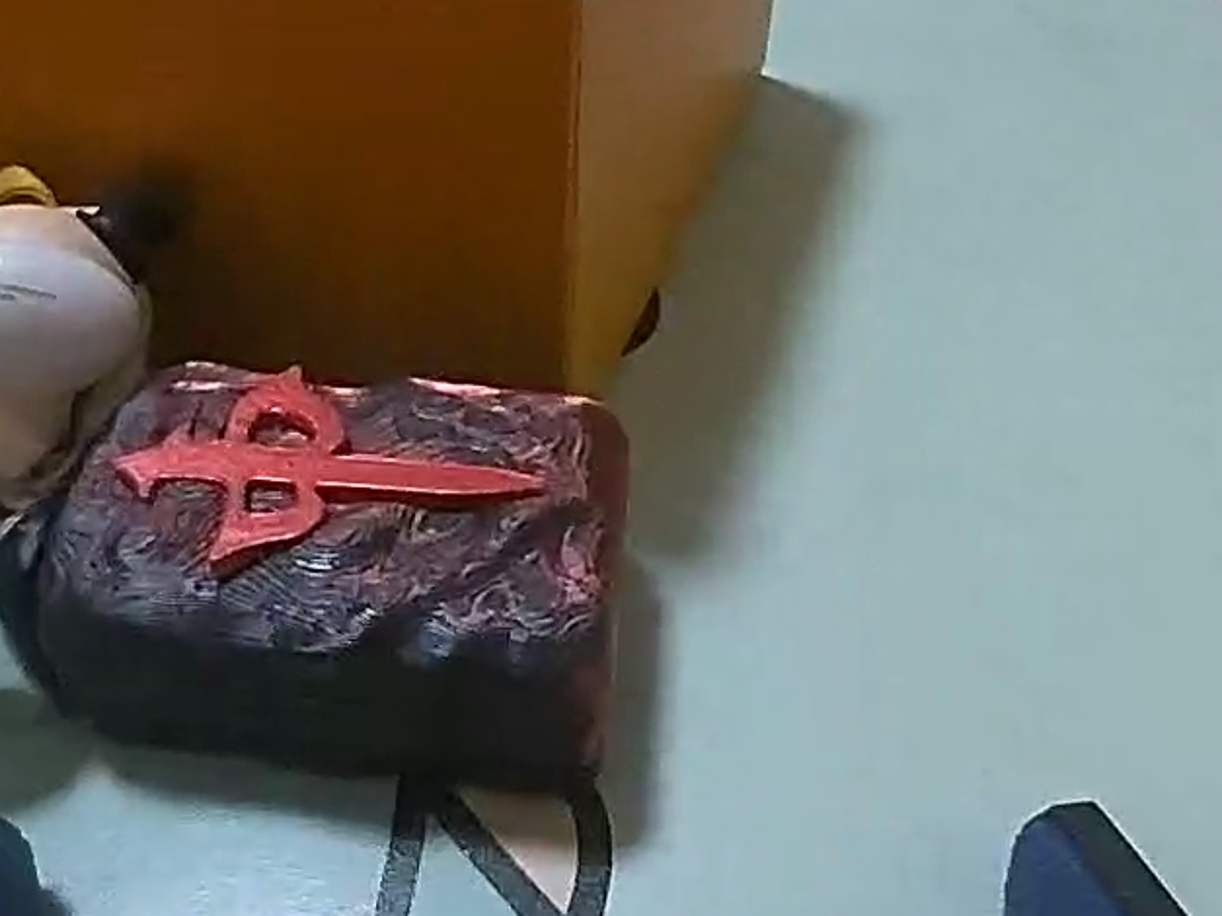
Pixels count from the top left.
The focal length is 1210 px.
0.05 m of clearance, enough for the dark patterned block at (266, 570)? Return a boolean.

true

Guess how far the dark patterned block at (266, 570) is from the lens. In m, please. Digits only.

0.114

